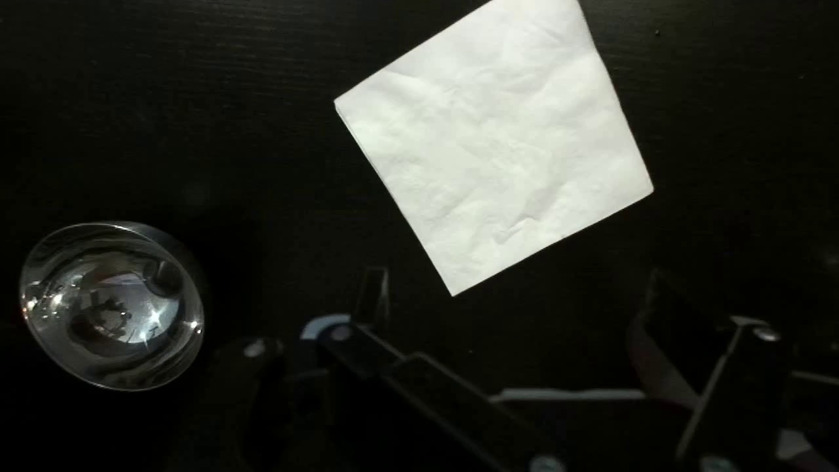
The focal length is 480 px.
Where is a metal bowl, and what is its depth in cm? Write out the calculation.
Location: (112, 305)
Endpoints: (20, 306), (203, 306)
Span in the image = 203 - 20 = 183 px
True span ≈ 12.8 cm
Depth = focal length × true span / span in the image = 480 × 12.8 / 183 = 33.6 cm
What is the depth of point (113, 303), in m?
0.35
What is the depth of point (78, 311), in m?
0.35
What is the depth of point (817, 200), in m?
0.34
